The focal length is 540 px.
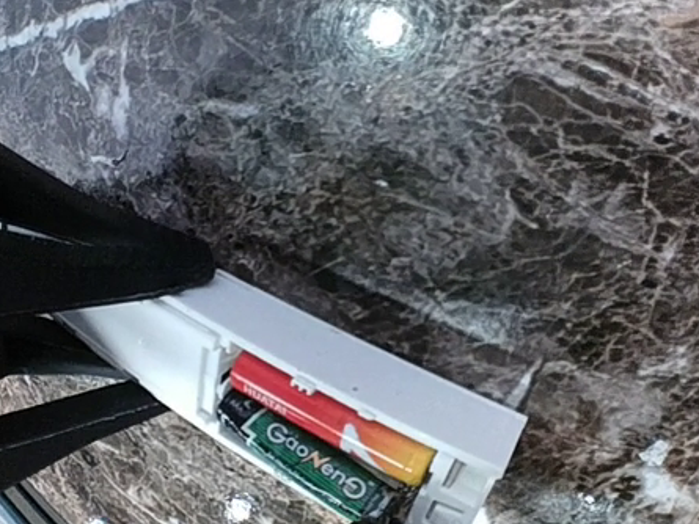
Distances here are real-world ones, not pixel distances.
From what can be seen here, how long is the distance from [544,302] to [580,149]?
0.029 m

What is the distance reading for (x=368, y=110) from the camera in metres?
0.104

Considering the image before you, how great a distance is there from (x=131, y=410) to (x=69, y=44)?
0.372 feet

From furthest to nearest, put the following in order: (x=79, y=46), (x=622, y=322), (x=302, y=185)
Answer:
(x=79, y=46)
(x=302, y=185)
(x=622, y=322)

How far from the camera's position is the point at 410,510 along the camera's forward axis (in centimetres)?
9.5

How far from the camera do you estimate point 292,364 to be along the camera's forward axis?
0.099 m

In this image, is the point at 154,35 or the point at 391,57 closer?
the point at 391,57

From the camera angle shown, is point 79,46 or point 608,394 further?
point 79,46

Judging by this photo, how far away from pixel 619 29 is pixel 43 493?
0.287 metres

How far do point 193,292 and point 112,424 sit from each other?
4.0cm

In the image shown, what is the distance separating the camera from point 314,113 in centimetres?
11.0

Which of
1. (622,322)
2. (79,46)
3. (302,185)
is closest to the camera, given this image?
(622,322)

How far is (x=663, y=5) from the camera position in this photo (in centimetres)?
7.4

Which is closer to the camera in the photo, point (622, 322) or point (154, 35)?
point (622, 322)

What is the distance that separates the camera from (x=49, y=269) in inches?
3.43

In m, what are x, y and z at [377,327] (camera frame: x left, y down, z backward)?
(-0.006, 0.014, -0.113)

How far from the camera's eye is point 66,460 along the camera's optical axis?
7.70 inches

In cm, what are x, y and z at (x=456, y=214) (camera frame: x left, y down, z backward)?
(-2.0, -0.9, -10.0)

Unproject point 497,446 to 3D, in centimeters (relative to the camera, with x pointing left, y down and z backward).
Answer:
(-2.5, 3.2, -8.7)

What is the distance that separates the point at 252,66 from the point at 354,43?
0.026 meters

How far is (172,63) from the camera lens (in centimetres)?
12.6

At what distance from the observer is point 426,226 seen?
0.103 meters

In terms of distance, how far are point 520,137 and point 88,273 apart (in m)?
0.084
